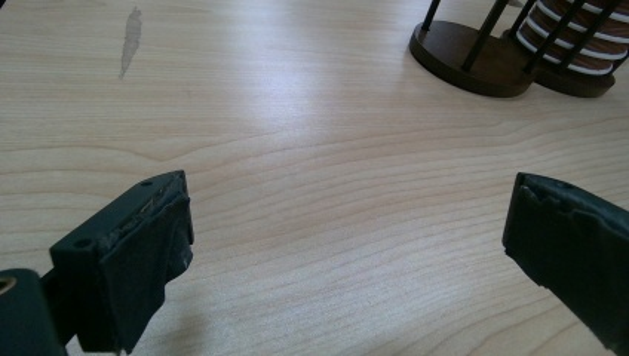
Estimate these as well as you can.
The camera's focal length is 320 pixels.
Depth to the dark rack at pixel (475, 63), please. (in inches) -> 10.2
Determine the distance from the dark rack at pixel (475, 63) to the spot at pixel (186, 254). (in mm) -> 264
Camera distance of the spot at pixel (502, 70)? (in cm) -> 26.0
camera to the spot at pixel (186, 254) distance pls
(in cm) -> 8.3
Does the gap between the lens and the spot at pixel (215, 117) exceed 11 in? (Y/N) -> N.
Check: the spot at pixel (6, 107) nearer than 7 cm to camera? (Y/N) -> N.
